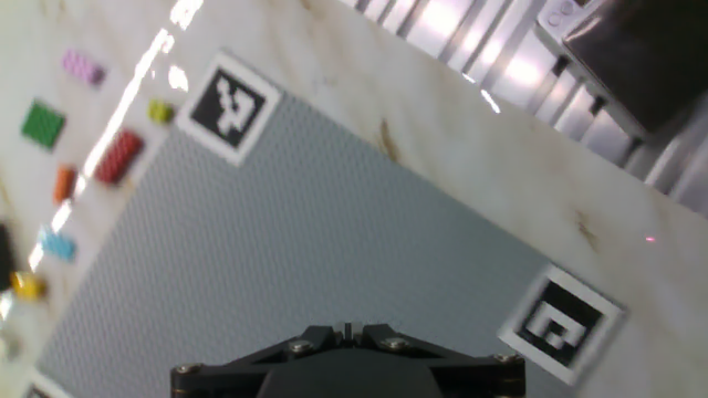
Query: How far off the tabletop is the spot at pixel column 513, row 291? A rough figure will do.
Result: The spot at pixel column 513, row 291 is 0.00m above the tabletop.
